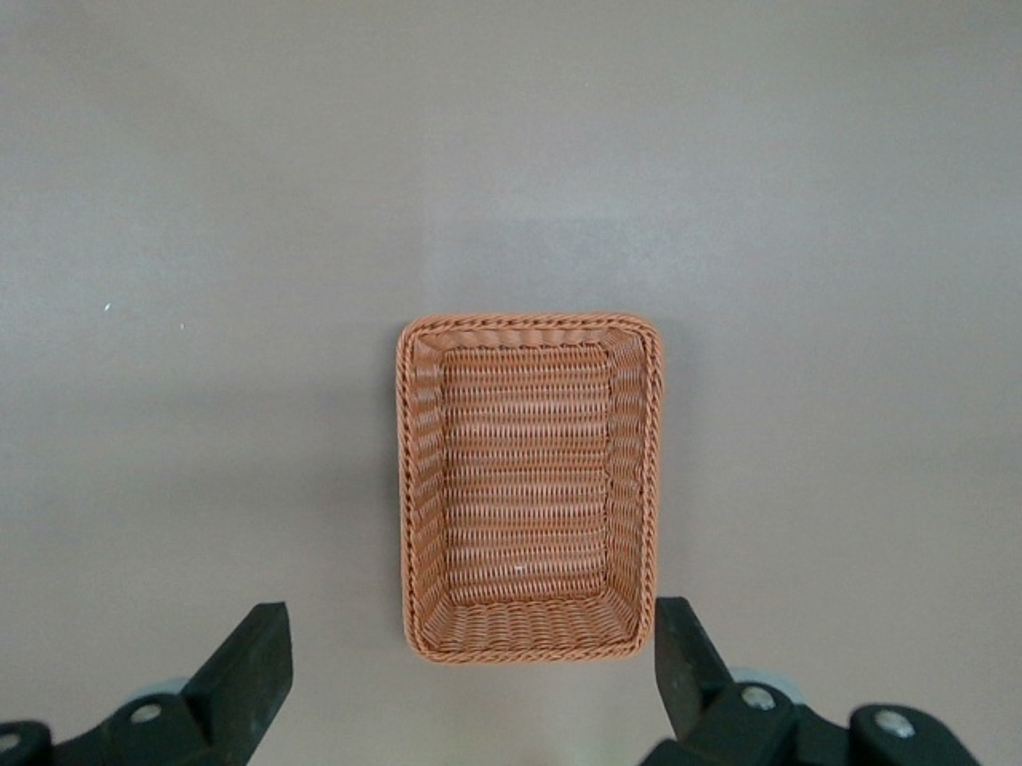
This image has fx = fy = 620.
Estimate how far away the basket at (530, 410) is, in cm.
60.6
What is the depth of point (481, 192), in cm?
59.8
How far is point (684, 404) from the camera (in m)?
0.631
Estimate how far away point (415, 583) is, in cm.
60.1
